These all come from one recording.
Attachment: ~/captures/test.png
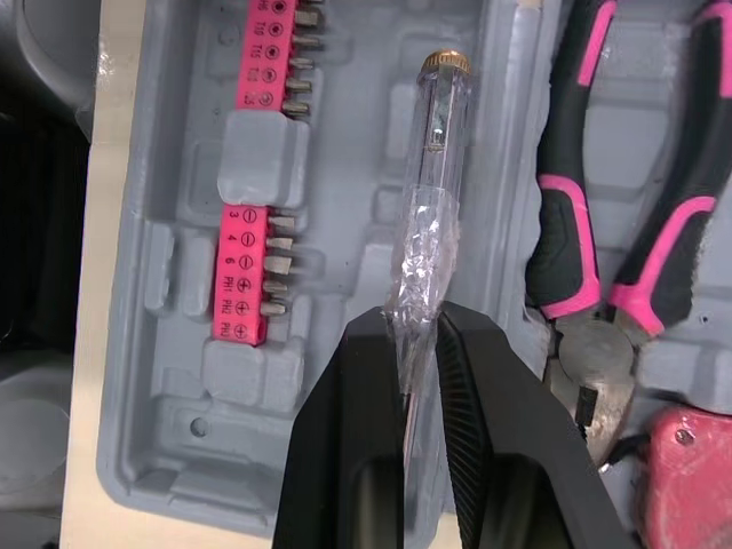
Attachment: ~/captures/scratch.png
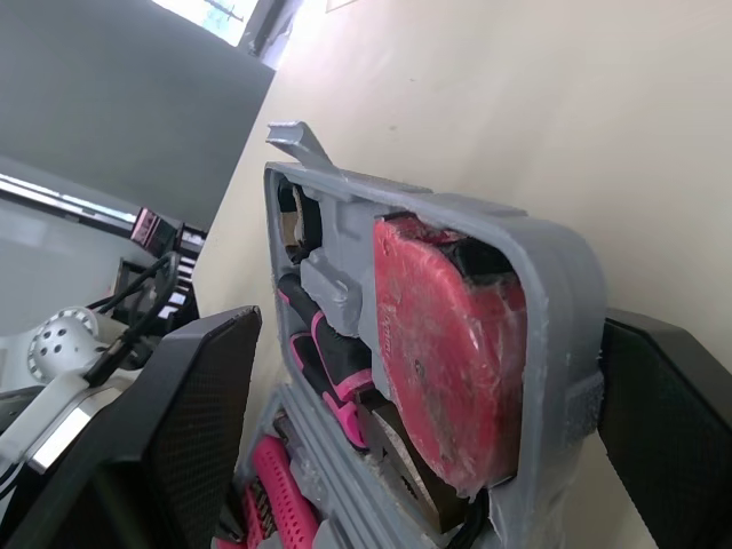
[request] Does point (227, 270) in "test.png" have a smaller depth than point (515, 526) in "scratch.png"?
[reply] No.
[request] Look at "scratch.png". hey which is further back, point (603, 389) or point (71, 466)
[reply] point (603, 389)
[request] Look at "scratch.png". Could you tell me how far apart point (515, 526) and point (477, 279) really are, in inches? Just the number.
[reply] 1.9
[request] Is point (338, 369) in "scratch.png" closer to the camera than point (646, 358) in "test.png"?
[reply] No.
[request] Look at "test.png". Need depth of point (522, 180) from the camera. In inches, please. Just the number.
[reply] 5.4
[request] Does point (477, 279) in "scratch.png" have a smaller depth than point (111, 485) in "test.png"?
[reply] Yes.
